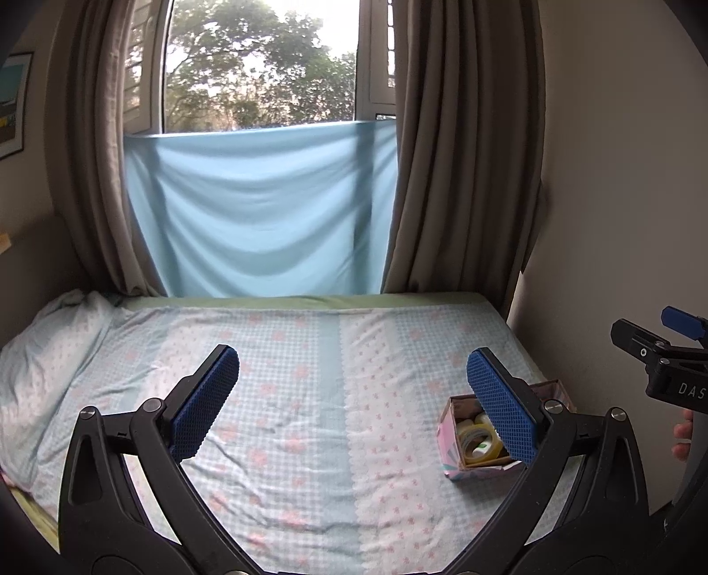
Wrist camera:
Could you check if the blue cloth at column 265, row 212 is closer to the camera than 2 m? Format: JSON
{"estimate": true}
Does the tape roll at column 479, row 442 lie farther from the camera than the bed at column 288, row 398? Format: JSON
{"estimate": false}
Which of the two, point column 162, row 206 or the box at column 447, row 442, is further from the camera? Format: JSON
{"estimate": "point column 162, row 206"}
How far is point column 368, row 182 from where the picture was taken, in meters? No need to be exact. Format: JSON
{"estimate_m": 1.05}
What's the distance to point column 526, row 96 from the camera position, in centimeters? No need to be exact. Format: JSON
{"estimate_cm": 68}
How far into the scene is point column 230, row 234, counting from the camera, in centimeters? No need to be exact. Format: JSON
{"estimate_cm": 109}
